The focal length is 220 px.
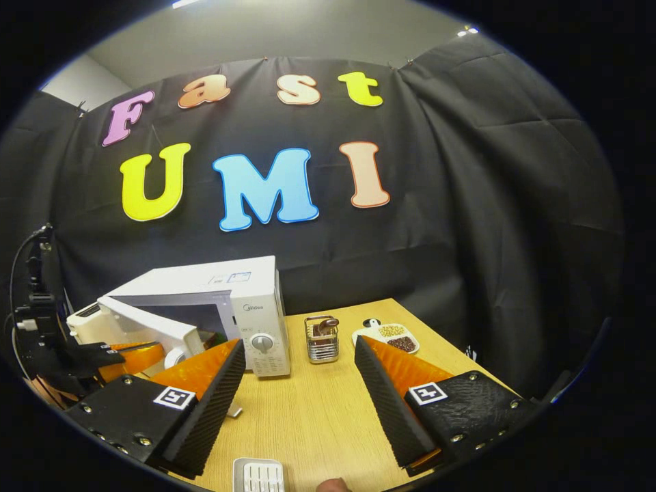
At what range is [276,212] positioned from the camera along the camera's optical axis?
716 mm

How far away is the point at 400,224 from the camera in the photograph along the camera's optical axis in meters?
0.823

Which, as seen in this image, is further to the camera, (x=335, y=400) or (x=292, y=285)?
(x=292, y=285)

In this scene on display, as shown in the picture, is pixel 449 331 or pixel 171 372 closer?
pixel 171 372

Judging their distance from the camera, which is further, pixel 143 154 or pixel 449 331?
pixel 449 331

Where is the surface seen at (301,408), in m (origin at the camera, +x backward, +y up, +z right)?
(-0.292, -0.332, -0.034)

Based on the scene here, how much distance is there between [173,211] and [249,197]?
280 mm

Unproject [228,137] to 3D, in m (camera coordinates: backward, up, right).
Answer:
(-0.650, 0.459, -0.348)

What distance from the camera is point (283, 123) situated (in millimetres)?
705

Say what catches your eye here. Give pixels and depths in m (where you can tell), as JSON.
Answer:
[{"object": "metal holder", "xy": [322, 338], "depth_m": 0.427}, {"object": "white ribbed tray", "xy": [260, 475]}, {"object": "microwave", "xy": [251, 294], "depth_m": 0.340}]

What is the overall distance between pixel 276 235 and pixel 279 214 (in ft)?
0.270

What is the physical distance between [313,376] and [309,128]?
0.894m

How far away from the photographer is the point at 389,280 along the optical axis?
2.678 ft

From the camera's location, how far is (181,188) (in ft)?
2.004

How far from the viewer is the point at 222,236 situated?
668mm

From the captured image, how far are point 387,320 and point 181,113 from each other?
116.6 centimetres

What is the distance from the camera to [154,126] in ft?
1.803

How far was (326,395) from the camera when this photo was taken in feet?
1.072
